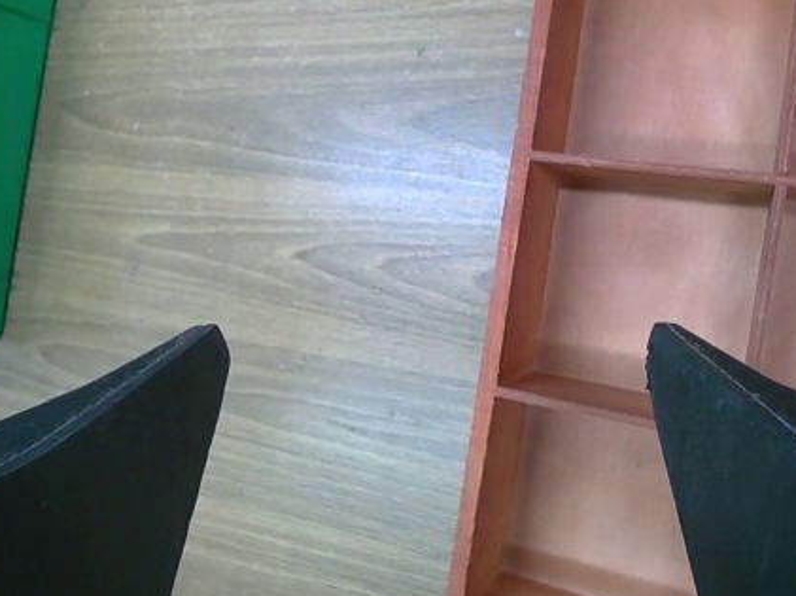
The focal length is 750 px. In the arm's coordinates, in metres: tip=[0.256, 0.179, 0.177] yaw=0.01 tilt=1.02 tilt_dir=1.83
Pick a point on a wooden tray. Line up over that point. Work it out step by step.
Wooden tray: pixel (791, 106)
Spot straight below the gripper: (598, 329)
Error right in the picture ≈ 0.074 m
Error up in the picture ≈ 0.070 m
Picture right, in the arm's axes = (cos(yaw), sin(yaw)) = (cos(0.01), sin(0.01)) = (1.000, 0.010)
Picture up, in the arm's axes = (-sin(yaw), cos(yaw)) = (-0.010, 1.000)
Move = error right * picture right + error up * picture up = 0.074 * (1.000, 0.010) + 0.070 * (-0.010, 1.000) = (0.073, 0.071) m
New position = tip + move = (0.256, 0.179) + (0.073, 0.071) = (0.329, 0.250) m
Distance to move = sqrt(0.073^2 + 0.071^2) = 0.102 m
Lined up before the move (within 0.02 m)? 0.102 >= 0.02, so no
